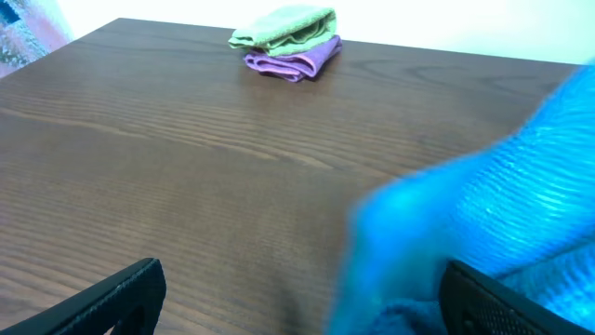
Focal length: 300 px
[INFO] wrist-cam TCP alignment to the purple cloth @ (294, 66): left 0.008 meters, then up 0.012 meters
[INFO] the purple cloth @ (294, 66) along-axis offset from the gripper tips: 0.388 meters
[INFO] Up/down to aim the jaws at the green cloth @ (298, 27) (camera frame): up
